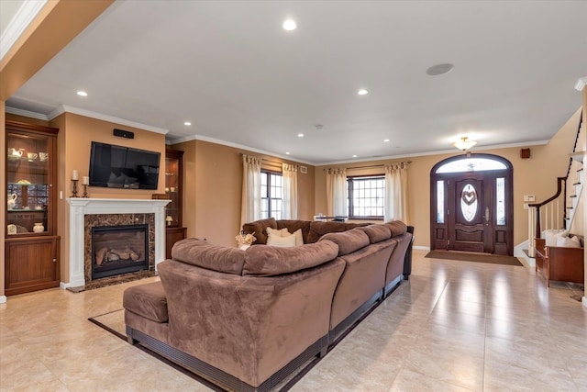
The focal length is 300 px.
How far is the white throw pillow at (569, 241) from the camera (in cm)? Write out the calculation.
Opposite edges: (556, 241), (579, 241)
Real size ≈ 33.3 cm
Apparent size = 579 − 556 = 23 px
Depth = focal length × real size ÷ apparent size = 300 × 33.3 ÷ 23 = 434.3 cm
